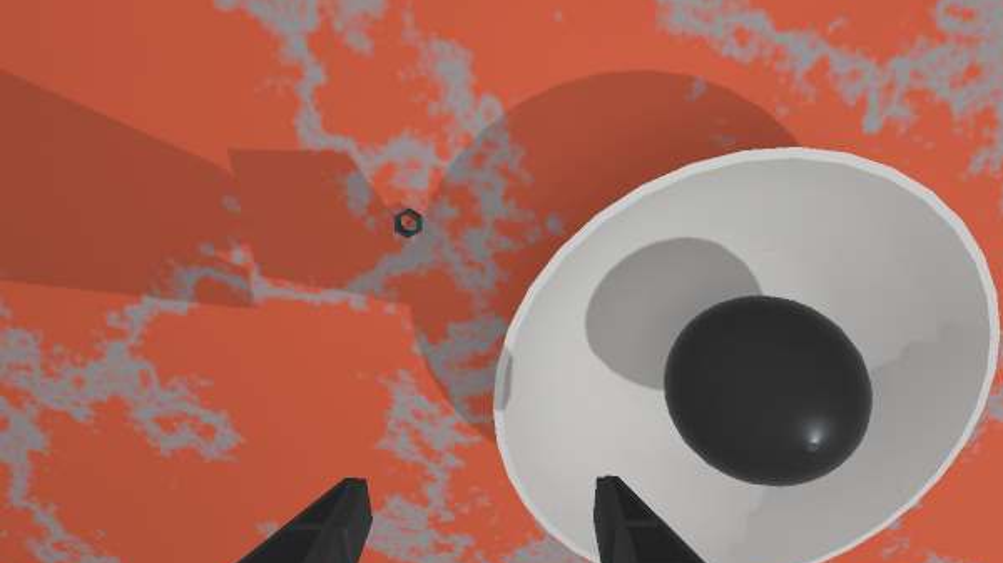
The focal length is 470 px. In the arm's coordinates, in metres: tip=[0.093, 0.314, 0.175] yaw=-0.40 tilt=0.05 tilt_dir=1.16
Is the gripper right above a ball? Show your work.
Ball: pixel (768, 391)
Spot straight below the gripper: (497, 357)
Offset right in the image ~ 0.083 m
Offset up in the image ~ 0.023 m, after correcting for the viewing angle (in raw pixels, the point is below the landing spot)
Image right, in the arm's axes = (cos(yaw), sin(yaw)) = (cos(-0.40), sin(-0.40)) = (0.921, -0.389)
Image up, in the arm's axes = (-sin(yaw), cos(yaw)) = (0.389, 0.921)
Move = offset right * image right + offset up * image up = 0.083 * (0.921, -0.389) + 0.023 * (0.389, 0.921) = (0.085, -0.011) m
Target = tip + move = (0.093, 0.314) + (0.085, -0.011) = (0.178, 0.303) m
Length of the move = sqrt(0.085**2 + (-0.011)**2) = 0.086 m
Lined up (within 0.02 m)? 0.086 >= 0.02, so no
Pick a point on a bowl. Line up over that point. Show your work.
Bowl: pixel (701, 258)
Spot straight below the gripper: (497, 357)
Offset right in the image ~ 0.082 m
Offset up in the image ~ 0.047 m
Image right, in the arm's axes = (cos(yaw), sin(yaw)) = (cos(-0.40), sin(-0.40)) = (0.921, -0.389)
Image up, in the arm's axes = (-sin(yaw), cos(yaw)) = (0.389, 0.921)
Move = offset right * image right + offset up * image up = 0.082 * (0.921, -0.389) + 0.047 * (0.389, 0.921) = (0.094, 0.011) m
Target = tip + move = (0.093, 0.314) + (0.094, 0.011) = (0.187, 0.325) m
Length of the move = sqrt(0.094**2 + 0.011**2) = 0.095 m
Already lined up (within 0.02 m)? 0.095 >= 0.02, so no
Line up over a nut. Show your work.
Nut: pixel (402, 229)
Spot straight below the gripper: (497, 357)
Offset right in the image ~ -0.036 m
Offset up in the image ~ 0.057 m
Image right, in the arm's axes = (cos(yaw), sin(yaw)) = (cos(-0.40), sin(-0.40)) = (0.921, -0.389)
Image up, in the arm's axes = (-sin(yaw), cos(yaw)) = (0.389, 0.921)
Move = offset right * image right + offset up * image up = -0.036 * (0.921, -0.389) + 0.057 * (0.389, 0.921) = (-0.011, 0.067) m
Target = tip + move = (0.093, 0.314) + (-0.011, 0.067) = (0.082, 0.381) m
Length of the move = sqrt((-0.011)**2 + 0.067**2) = 0.068 m
Already lined up (within 0.02 m)? 0.068 >= 0.02, so no
